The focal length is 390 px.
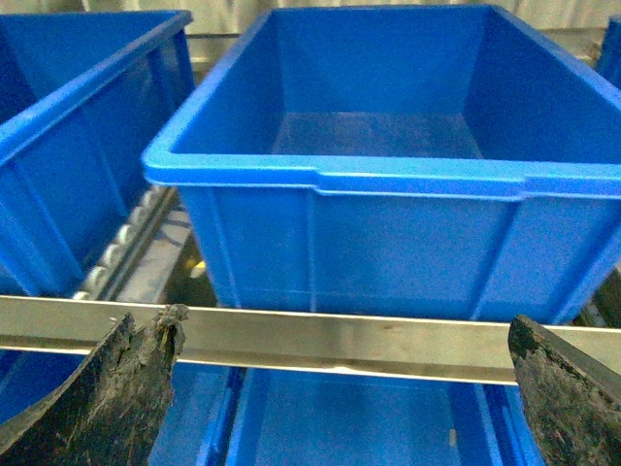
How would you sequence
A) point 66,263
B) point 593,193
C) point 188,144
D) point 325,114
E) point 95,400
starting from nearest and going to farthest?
point 95,400 → point 593,193 → point 188,144 → point 66,263 → point 325,114

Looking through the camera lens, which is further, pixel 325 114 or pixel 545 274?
pixel 325 114

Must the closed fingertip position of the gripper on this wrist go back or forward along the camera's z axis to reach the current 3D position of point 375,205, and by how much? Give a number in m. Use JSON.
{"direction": "forward", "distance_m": 0.150}

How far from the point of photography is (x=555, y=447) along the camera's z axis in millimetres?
80

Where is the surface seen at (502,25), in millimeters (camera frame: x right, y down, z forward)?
(259, -287, 518)

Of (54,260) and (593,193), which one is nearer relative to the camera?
(593,193)

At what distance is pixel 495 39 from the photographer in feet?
1.760

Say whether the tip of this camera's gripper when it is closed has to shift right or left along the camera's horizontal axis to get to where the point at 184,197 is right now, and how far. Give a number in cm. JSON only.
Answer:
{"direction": "left", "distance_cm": 9.4}

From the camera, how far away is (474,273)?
0.288m

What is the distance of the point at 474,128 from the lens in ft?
1.945

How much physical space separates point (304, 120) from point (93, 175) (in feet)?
1.199

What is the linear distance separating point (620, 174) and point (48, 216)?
42.8cm

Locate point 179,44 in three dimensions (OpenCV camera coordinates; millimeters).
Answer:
(-200, -296, 586)

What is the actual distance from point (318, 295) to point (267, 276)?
0.153ft

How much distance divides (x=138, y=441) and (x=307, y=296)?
25.0 centimetres

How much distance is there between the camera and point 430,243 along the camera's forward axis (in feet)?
0.885

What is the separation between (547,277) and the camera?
28.5 cm

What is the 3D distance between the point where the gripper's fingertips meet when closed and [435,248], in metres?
0.191

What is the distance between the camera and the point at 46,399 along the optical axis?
0.069 metres

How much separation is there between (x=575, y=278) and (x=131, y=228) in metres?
0.423

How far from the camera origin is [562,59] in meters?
0.371

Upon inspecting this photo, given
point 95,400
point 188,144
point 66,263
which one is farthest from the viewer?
point 66,263

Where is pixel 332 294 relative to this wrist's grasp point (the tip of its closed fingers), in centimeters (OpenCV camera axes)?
(1.0, 2.5, 22.3)

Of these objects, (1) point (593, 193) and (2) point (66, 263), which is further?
(2) point (66, 263)

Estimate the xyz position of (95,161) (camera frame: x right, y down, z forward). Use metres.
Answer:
(-0.229, -0.081, 0.408)

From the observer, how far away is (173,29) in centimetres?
54.8

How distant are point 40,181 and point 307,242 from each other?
24.4 cm
